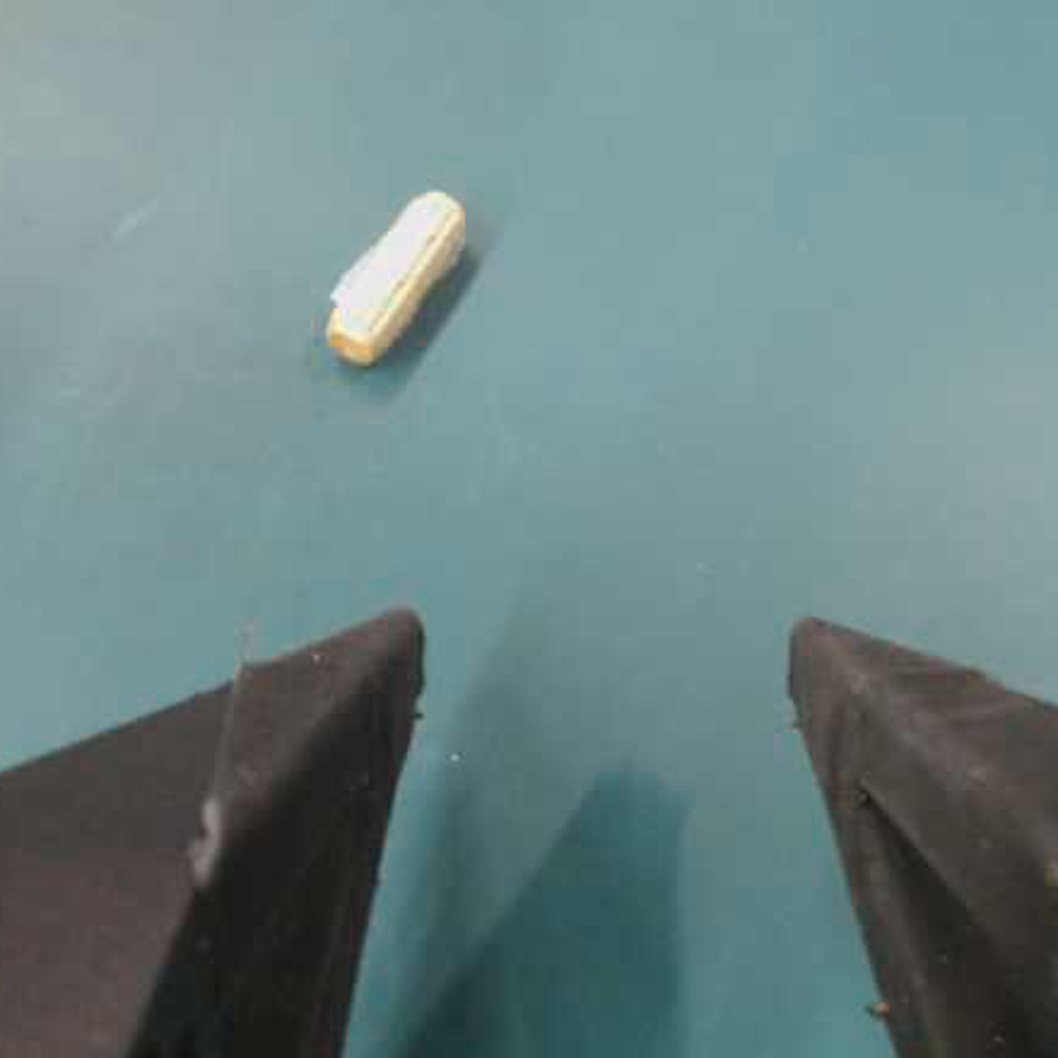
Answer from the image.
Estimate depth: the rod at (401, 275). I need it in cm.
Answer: 18.9 centimeters
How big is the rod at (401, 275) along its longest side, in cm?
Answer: 2.5 centimeters
